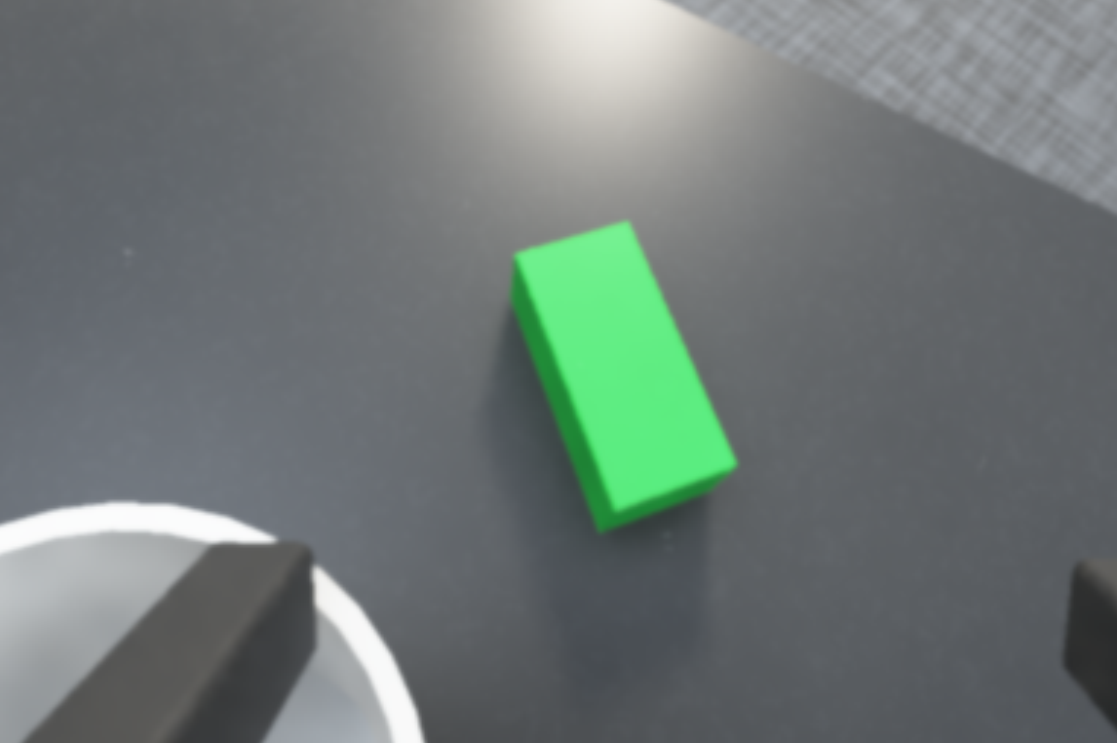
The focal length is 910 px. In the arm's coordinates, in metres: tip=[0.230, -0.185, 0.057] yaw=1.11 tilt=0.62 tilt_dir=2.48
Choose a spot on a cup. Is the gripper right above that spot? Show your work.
Cup: at (45, 624)
Going straight down, the gripper lands at: (576, 657)
Gap right in the image ~ -0.088 m
Gap up in the image ~ -0.002 m
Image right, in the arm's axes = (cos(yaw), sin(yaw)) = (cos(1.11), sin(1.11)) = (0.445, 0.896)
Image up, in the arm's axes = (-sin(yaw), cos(yaw)) = (-0.896, 0.445)
Move = gap right * image right + gap up * image up = -0.088 * (0.445, 0.896) + (-0.002) * (-0.896, 0.445) = (-0.037, -0.080) m
New position = tip + move = (0.230, -0.185) + (-0.037, -0.080) = (0.193, -0.265) m
Length of the move = sqrt((-0.037)**2 + (-0.080)**2) = 0.088 m
Lined up (within 0.02 m)? 0.088 >= 0.02, so no
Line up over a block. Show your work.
Block: at (618, 375)
Going straight down, the gripper lands at: (576, 657)
Gap right in the image ~ 0.006 m
Gap up in the image ~ 0.062 m
Image right, in the arm's axes = (cos(yaw), sin(yaw)) = (cos(1.11), sin(1.11)) = (0.445, 0.896)
Image up, in the arm's axes = (-sin(yaw), cos(yaw)) = (-0.896, 0.445)
Move = gap right * image right + gap up * image up = 0.006 * (0.445, 0.896) + 0.062 * (-0.896, 0.445) = (-0.053, 0.033) m
New position = tip + move = (0.230, -0.185) + (-0.053, 0.033) = (0.177, -0.152) m
Length of the move = sqrt((-0.053)**2 + 0.033**2) = 0.062 m
Already lined up (within 0.02 m)? 0.062 >= 0.02, so no
